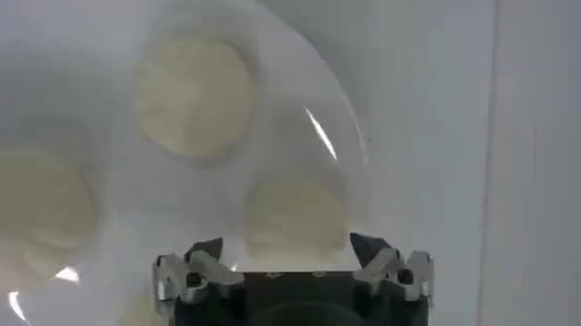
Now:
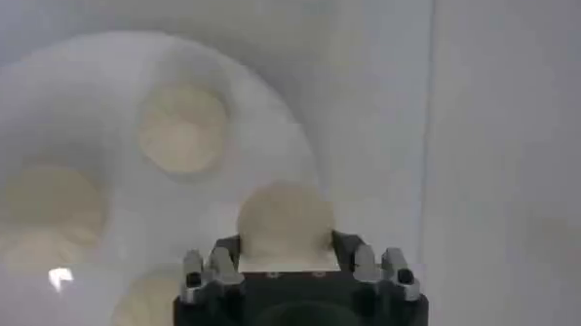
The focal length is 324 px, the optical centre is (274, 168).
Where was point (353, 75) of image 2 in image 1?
[402, 33]
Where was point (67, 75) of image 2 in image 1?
[40, 29]
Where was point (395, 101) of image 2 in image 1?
[451, 66]
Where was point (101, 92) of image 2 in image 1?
[87, 53]
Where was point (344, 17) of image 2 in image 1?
out of view
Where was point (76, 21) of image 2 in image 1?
out of view
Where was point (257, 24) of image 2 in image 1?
out of view
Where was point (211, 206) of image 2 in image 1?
[232, 199]
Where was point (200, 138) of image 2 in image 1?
[216, 112]
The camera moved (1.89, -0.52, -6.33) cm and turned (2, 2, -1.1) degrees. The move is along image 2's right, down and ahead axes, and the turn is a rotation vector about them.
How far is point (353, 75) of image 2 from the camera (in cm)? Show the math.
In image 1: (402, 33)
Lens distortion: small
With the camera's turn undone = (402, 33) rotated by (-2, -2, 1.1) degrees = (390, 50)
Shift in x = 390 - 353 = 37 px
Pixels from centre = 390 - 274 = 116 px
Depth = (focal length · move right - pixels from centre · move ahead) / shift = (324 · 1.89 - 116 · (-6.33)) / 37 = (612.36 - (-734.28)) / 37 = 1346.64 / 37 = 36.4 cm
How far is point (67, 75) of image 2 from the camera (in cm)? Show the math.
In image 1: (40, 29)
Lens distortion: small
With the camera's turn undone = (40, 29) rotated by (-2, -2, 1.1) degrees = (29, 34)
Shift in y = 34 - 75 = -41 px
Pixels from centre = 34 - 168 = -134 px
Depth = (focal length · move down - pixels from centre · move ahead) / shift = (324 · (-0.52) - (-134) · (-6.33)) / (-41) = (-168.48 - 848.22) / (-41) = -1016.7 / (-41) = 24.8 cm
